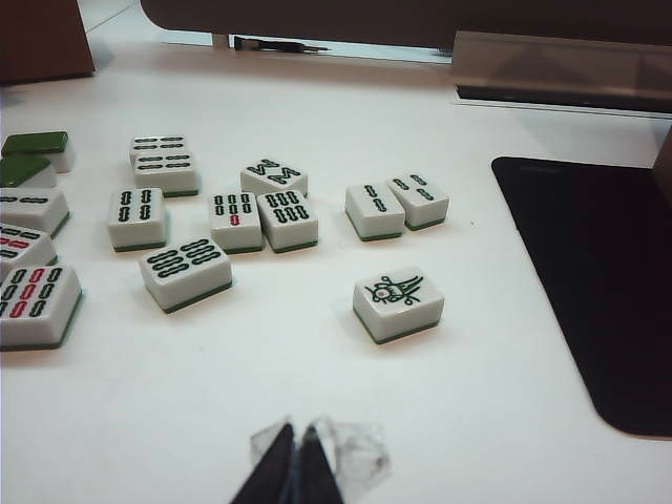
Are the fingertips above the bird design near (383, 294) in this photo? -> No.
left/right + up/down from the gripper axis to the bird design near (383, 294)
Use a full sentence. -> Aligning the claw with the bird design near (383, 294) in the gripper's frame takes 0.030 m to the right and 0.071 m down.
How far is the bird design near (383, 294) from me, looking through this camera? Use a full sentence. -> The bird design near (383, 294) appears at a camera distance of 0.267 m.
